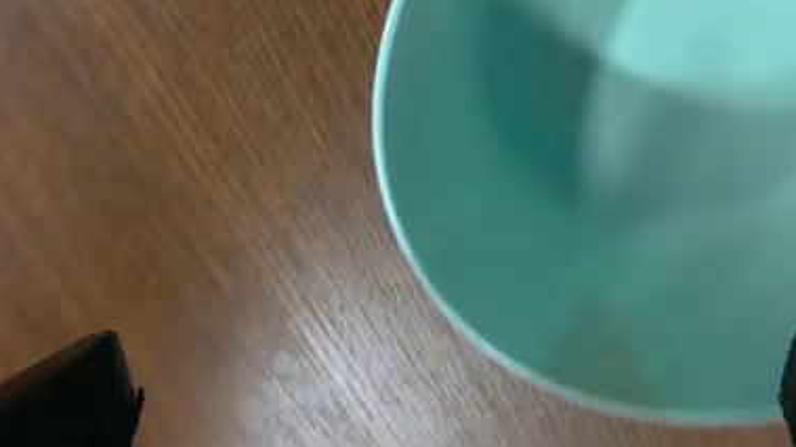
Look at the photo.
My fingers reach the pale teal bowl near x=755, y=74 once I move 6.3 cm to the right, 1.7 cm up and 6.7 cm forward.
